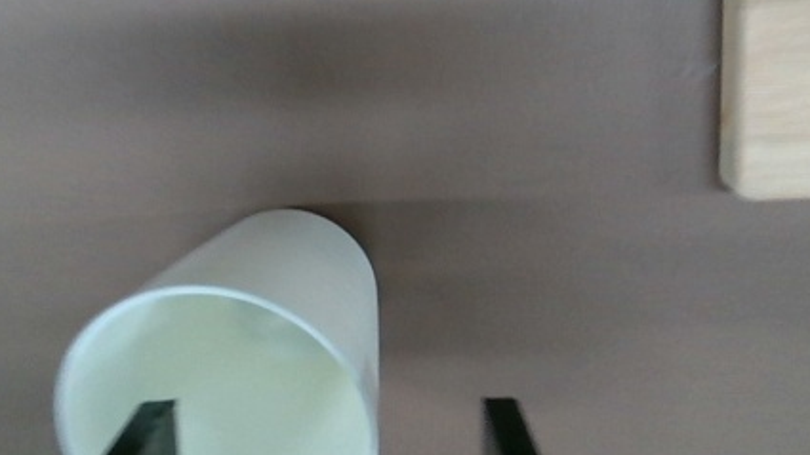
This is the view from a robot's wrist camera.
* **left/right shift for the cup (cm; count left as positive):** 2.9
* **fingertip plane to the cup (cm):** 8.1
